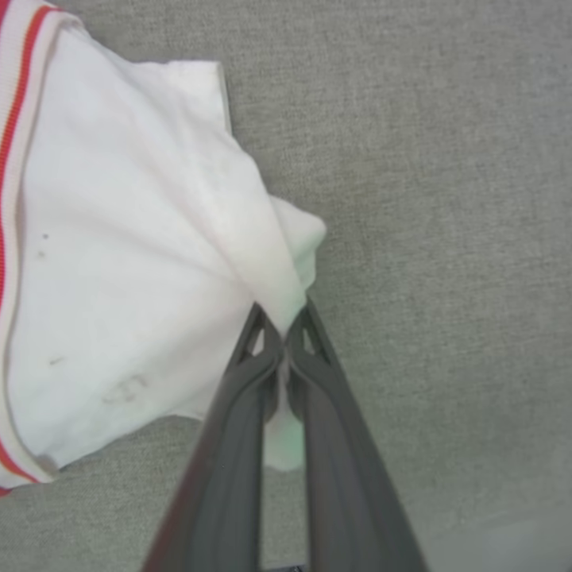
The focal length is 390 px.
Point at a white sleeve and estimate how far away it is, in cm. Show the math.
Location: (128, 261)
Opposite edges: (113, 441), (202, 61)
Size in pixels = √((202 - 113)² + (441 - 61)²) = 390 px
True size ≈ 12.5 cm
Depth = focal length × true size / size in pixels = 390 × 12.5 / 390 = 12.5 cm
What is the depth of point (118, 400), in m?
0.12
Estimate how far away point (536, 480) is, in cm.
14.1
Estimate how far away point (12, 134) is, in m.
0.12
